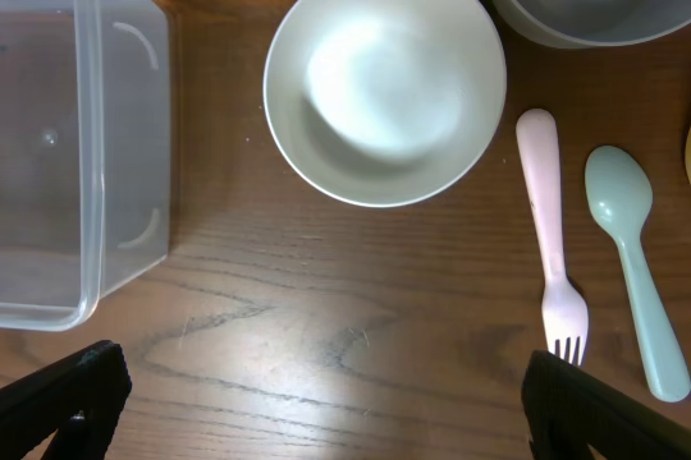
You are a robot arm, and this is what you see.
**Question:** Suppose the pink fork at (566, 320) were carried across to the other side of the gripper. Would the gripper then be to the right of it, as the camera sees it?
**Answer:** Yes.

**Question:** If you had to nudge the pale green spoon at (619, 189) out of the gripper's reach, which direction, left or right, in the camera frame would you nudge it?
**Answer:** Right.

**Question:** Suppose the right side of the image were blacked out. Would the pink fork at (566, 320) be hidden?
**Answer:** Yes.

